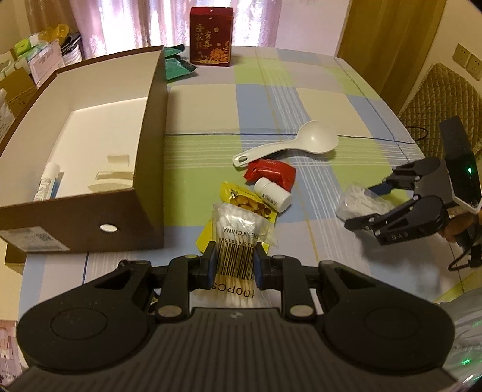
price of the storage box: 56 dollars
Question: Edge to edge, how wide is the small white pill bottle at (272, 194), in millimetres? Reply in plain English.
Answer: About 28mm, judging by the image.

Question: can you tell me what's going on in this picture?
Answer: a black gripper reaches over a table with a checked cover, where there's a big open box, some small household items and a second black gripper on the right.

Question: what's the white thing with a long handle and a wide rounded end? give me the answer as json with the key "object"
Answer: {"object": "spoon"}

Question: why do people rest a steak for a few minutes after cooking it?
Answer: resting helps the meat hold on to its juices when you cut it.

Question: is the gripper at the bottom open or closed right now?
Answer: it's partly open, with a pale shiny packet between its fingers.

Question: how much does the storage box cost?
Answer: 56 dollars

